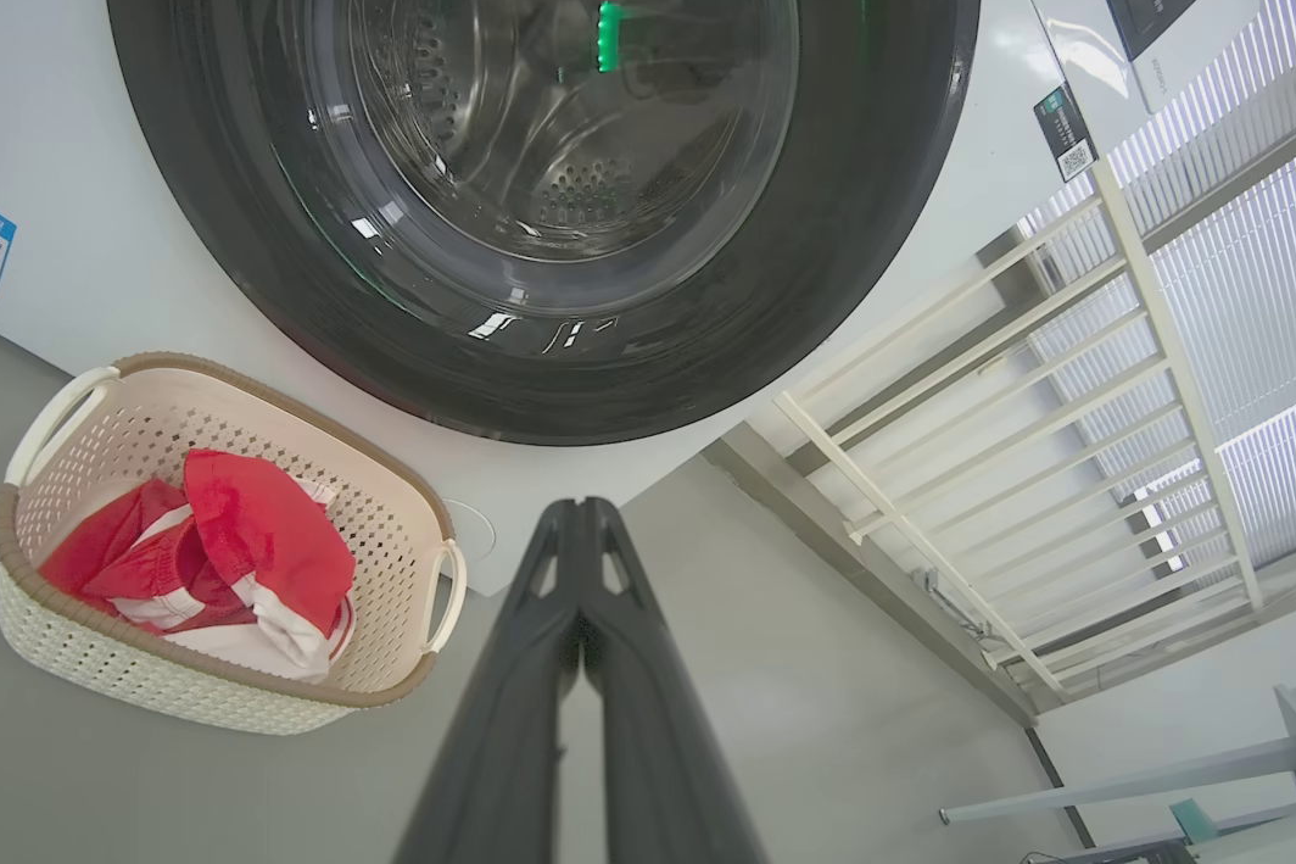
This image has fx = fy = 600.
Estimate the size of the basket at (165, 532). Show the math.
Real size ~ 28.2 cm
Edge pixels: (9, 467), (441, 647)
Size in the image = sqrt((441 - 9)**2 + (647 - 467)**2) = 468 px
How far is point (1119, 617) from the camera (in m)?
2.090
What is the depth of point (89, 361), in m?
0.479
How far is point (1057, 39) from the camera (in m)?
0.353
